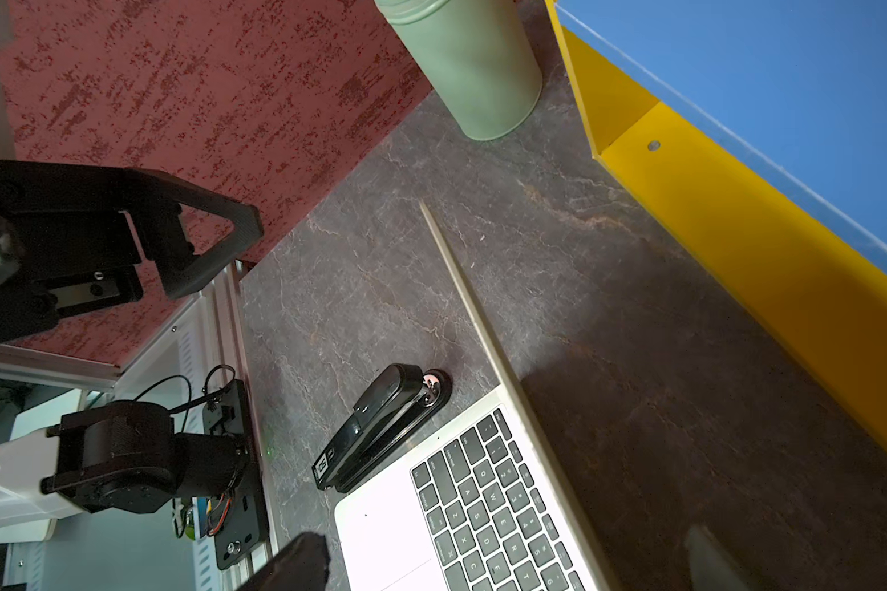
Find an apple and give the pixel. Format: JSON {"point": null}
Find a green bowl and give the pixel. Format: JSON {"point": null}
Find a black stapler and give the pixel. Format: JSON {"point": [385, 423]}
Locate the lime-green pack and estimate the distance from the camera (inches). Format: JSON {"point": null, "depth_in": null}
